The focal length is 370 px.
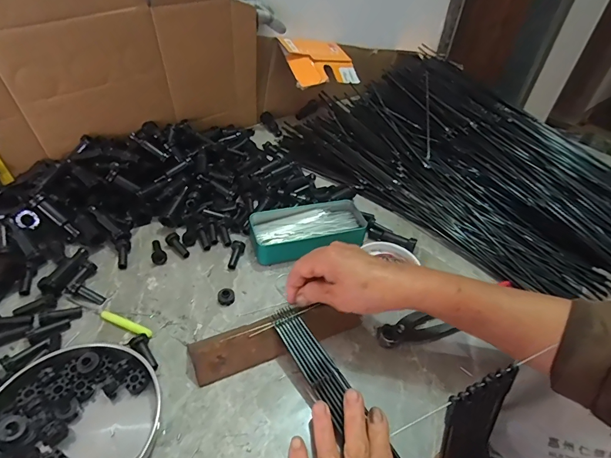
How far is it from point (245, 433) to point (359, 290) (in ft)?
0.54

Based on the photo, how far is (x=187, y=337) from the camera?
39.6 cm

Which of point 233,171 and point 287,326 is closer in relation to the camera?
point 287,326

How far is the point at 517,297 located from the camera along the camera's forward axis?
0.34 meters

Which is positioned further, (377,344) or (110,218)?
(110,218)

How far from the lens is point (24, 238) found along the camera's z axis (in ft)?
1.50

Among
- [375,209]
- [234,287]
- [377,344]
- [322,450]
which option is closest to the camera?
[322,450]

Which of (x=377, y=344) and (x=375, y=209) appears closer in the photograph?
(x=377, y=344)

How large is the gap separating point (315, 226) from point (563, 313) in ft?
0.97

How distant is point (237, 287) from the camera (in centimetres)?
45.1

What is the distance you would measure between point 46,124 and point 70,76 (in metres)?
0.08

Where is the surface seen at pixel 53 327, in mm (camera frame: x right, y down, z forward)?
(-260, 102, 386)

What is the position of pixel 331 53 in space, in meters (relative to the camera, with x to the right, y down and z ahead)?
(0.054, -0.366, 0.768)

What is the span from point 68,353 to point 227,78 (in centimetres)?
51.2

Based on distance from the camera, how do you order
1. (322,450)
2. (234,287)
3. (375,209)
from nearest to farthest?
(322,450), (234,287), (375,209)

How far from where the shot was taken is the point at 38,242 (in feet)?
1.53

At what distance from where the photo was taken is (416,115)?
2.258 feet

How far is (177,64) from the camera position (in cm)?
60.3

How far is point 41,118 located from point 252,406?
0.50m

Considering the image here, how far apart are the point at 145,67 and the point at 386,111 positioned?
0.42m

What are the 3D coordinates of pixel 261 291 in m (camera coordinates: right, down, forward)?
(-0.053, 0.076, 0.449)

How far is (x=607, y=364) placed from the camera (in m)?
0.30

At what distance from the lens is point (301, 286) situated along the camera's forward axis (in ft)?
1.29
